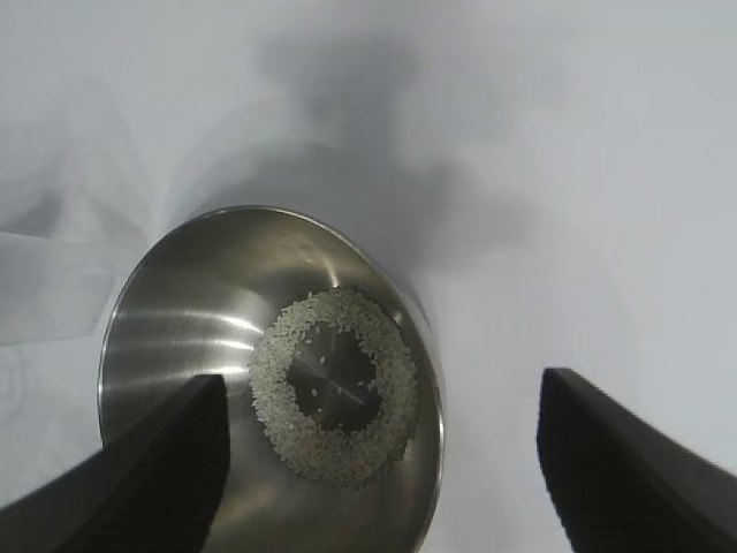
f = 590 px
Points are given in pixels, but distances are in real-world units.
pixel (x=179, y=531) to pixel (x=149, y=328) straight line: 258mm
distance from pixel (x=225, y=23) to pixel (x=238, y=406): 272mm
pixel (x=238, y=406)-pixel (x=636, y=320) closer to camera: pixel (x=636, y=320)
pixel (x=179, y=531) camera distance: 96mm
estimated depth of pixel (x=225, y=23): 432mm
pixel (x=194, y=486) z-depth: 102mm
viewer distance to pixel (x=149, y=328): 335mm
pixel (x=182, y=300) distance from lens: 345mm
